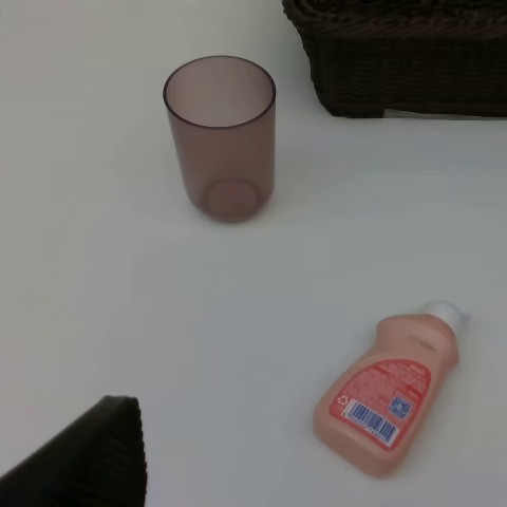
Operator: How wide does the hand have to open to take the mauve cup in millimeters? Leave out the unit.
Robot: 63
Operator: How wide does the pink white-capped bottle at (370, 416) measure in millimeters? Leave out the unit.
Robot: 47
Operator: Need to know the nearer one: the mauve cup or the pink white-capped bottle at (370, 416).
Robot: pink white-capped bottle
